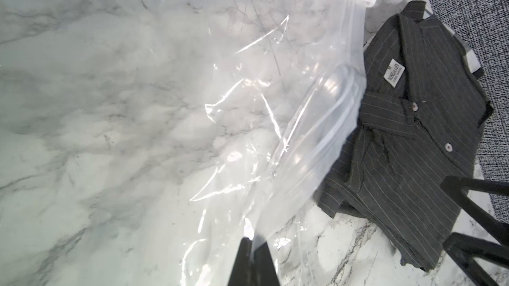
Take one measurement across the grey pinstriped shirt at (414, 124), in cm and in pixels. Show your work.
Actual size ≈ 29.6 cm
Edge pixels: (381, 228), (445, 28)
Size in pixels = √((445 − 381)² + (228 − 28)²) = 210 px
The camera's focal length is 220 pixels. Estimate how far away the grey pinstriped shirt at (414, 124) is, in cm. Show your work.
Depth = focal length × actual size ÷ size in pixels = 220 × 29.6 ÷ 210 = 31.0 cm
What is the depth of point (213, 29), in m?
0.222
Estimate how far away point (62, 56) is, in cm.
16.5
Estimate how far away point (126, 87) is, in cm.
18.4
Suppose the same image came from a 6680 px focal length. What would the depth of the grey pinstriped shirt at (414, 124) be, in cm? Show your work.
Depth = focal length × actual size ÷ size in pixels = 6680 × 29.6 ÷ 210 = 941.6 cm
